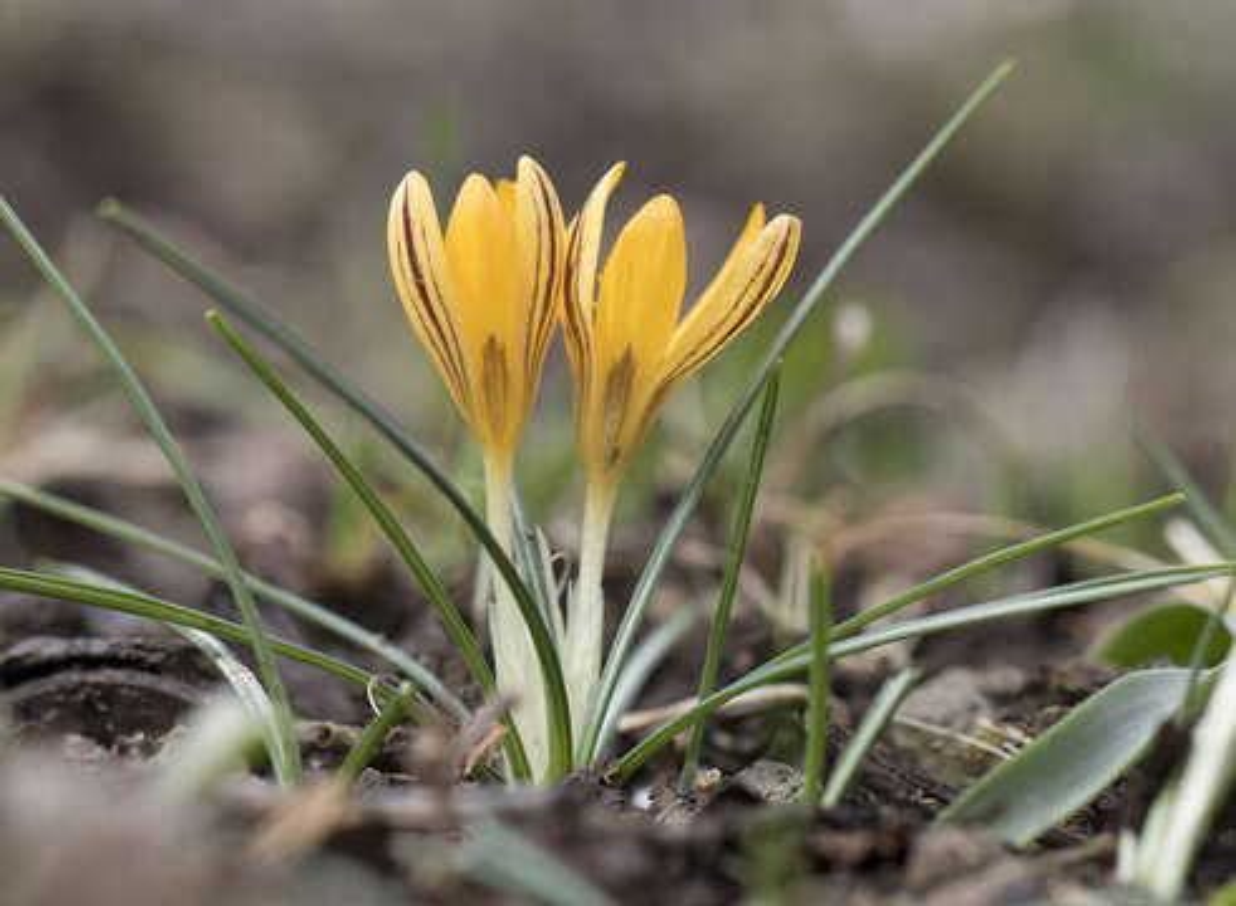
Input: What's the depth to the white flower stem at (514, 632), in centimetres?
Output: 25.5 centimetres
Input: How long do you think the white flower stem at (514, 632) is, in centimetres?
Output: 4.4 centimetres
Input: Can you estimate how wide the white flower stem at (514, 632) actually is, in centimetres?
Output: 0.5 centimetres
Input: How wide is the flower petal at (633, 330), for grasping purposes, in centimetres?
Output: 1.0 centimetres
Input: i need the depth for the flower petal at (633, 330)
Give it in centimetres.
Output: 24.7 centimetres
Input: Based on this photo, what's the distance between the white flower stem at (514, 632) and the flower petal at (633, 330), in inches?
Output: 1.8 inches
